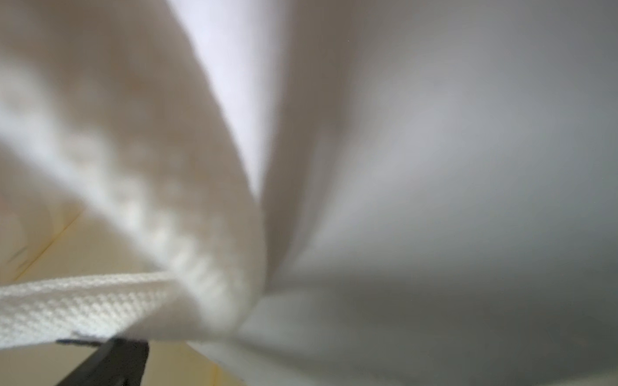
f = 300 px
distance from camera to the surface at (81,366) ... 7.3 centimetres
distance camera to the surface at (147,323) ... 7.9 centimetres
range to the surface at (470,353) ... 8.8 centimetres
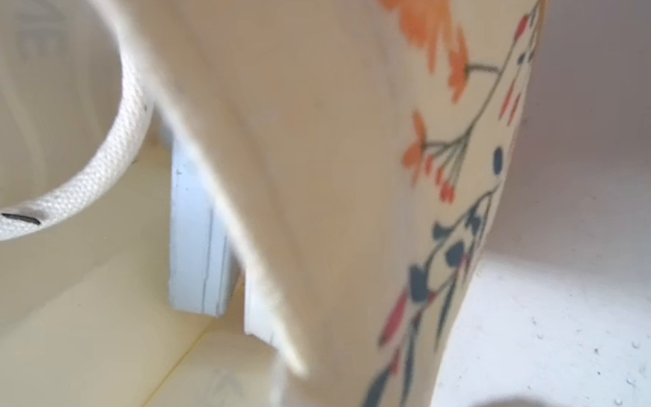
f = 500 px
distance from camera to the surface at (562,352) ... 27.2 centimetres
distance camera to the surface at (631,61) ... 27.5 centimetres
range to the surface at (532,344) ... 28.4 centimetres
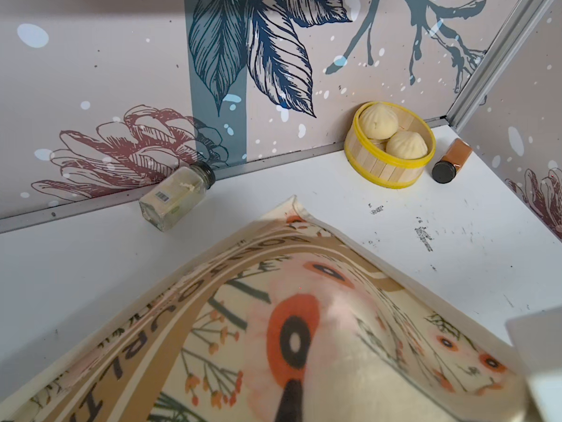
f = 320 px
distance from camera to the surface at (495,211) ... 60.2 centimetres
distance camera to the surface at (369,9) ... 48.4 centimetres
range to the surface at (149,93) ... 43.1 centimetres
